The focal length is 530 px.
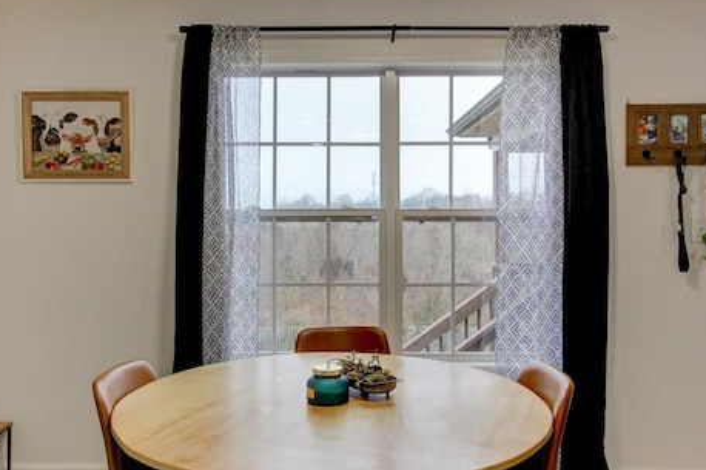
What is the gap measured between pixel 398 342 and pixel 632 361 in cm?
120

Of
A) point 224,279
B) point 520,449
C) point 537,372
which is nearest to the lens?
point 520,449

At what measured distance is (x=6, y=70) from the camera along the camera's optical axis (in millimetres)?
2699

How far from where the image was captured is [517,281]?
107 inches

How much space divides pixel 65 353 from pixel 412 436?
2172 millimetres

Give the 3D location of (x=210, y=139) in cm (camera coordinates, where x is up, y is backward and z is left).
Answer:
(48, -264, 73)

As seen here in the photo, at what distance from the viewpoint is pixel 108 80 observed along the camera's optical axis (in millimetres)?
2720

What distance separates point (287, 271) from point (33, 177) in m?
1.43

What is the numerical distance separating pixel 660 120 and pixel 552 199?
2.33ft

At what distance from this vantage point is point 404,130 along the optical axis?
2.91 m

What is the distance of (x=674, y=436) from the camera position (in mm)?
2811

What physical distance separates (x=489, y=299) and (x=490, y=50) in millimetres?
1324

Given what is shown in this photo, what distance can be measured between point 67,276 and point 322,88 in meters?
1.70

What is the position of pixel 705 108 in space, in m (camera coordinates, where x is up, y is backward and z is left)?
(0.64, -2.80, -1.78)

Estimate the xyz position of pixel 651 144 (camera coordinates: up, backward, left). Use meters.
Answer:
(0.46, -2.80, -1.52)

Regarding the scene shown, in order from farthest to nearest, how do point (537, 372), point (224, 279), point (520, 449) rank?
point (224, 279) → point (537, 372) → point (520, 449)

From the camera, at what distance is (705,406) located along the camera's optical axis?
2.82m

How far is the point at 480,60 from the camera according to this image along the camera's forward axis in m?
2.80

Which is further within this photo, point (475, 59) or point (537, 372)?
point (475, 59)

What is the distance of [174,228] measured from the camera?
8.96ft

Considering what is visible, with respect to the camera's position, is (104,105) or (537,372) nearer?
(537,372)

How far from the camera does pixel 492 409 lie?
1563mm

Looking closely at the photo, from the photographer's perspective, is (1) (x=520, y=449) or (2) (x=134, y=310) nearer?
(1) (x=520, y=449)
